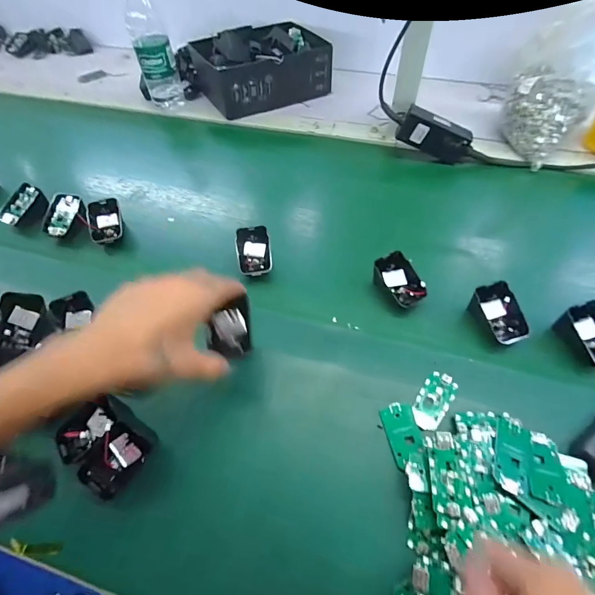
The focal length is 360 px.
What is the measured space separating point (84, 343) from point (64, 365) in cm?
1.8

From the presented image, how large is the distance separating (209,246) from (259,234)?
0.089 meters

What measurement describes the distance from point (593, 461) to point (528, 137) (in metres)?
0.508

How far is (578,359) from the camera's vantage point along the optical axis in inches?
16.36

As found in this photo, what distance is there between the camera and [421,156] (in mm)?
660

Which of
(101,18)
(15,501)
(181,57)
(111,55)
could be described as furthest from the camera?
(101,18)

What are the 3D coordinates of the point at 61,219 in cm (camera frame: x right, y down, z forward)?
(-34.9, -11.5, 53.5)

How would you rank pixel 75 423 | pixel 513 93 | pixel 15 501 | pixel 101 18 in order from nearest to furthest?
pixel 15 501
pixel 75 423
pixel 513 93
pixel 101 18

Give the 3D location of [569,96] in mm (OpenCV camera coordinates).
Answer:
(432, -319, 575)

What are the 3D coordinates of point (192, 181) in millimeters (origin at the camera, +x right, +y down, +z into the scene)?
(-246, -271, 846)

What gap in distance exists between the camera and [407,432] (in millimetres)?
357

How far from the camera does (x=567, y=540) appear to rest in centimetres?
29.5

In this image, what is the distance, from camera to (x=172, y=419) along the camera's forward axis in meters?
0.399

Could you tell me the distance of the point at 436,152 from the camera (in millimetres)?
623

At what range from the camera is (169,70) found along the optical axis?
0.705 m

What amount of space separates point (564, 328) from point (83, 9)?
5.298 feet

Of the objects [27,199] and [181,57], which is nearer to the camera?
[27,199]

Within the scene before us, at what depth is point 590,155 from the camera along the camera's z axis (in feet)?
2.005

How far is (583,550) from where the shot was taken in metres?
0.296

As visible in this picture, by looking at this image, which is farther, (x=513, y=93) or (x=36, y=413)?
(x=513, y=93)

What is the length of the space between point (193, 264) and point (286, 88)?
1.445 feet

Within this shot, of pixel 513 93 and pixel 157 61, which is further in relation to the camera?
pixel 157 61

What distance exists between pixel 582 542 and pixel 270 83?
2.611 feet
